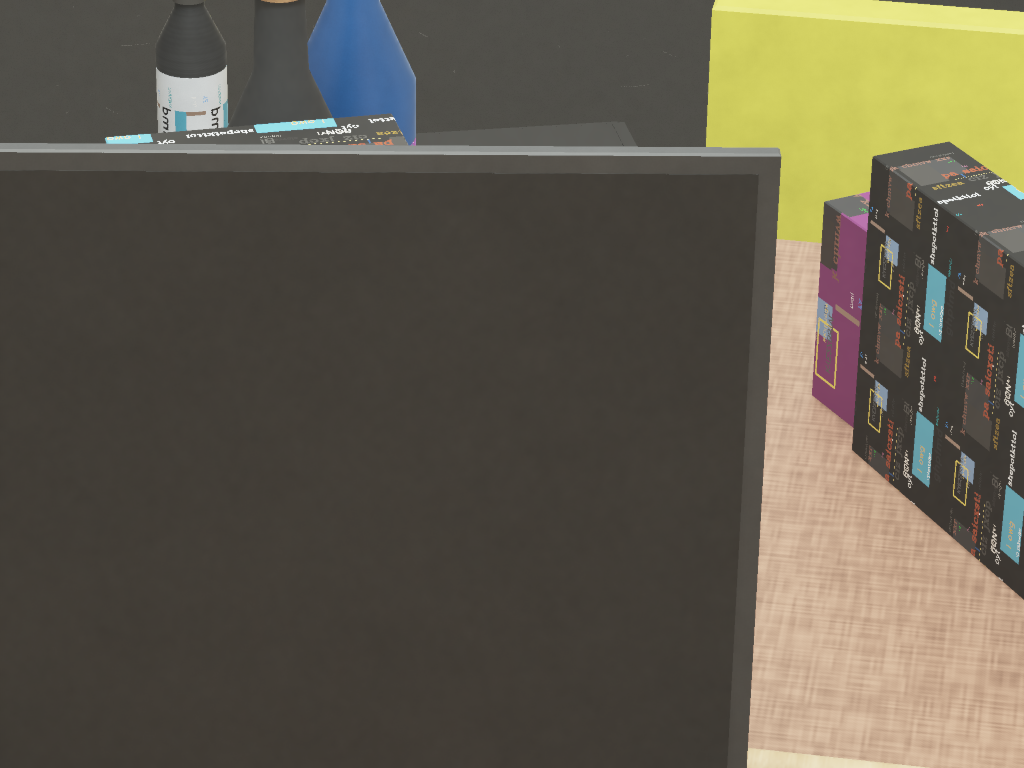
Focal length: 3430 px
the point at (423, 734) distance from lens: 155 cm
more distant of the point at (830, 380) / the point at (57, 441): the point at (830, 380)
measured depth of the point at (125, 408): 147 cm
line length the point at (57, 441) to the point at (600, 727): 28 cm
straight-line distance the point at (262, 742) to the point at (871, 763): 35 cm
